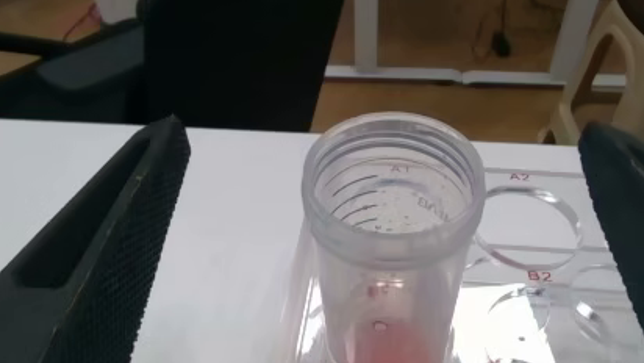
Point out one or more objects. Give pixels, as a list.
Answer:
- clear rack (536, 287)
- red tube (389, 263)

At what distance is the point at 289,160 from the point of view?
0.894 feet

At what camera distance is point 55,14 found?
203.3 cm

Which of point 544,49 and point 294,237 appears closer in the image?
point 294,237

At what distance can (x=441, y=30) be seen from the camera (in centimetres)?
180.6

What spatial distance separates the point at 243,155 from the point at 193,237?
2.30 inches

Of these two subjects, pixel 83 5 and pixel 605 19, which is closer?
pixel 605 19

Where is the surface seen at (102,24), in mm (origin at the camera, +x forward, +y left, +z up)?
(1952, 839, 603)

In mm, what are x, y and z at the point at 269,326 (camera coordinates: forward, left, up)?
(203, 20, -56)

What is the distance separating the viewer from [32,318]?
0.083 metres

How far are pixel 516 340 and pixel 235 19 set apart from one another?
1.289ft

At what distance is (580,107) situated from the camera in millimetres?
1237

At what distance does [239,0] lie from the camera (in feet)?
1.550

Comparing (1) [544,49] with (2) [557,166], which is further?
(1) [544,49]

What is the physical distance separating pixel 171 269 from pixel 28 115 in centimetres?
60.1

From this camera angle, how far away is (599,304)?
0.190m

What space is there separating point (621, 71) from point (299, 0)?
4.587 feet

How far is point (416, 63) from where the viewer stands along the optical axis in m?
1.661
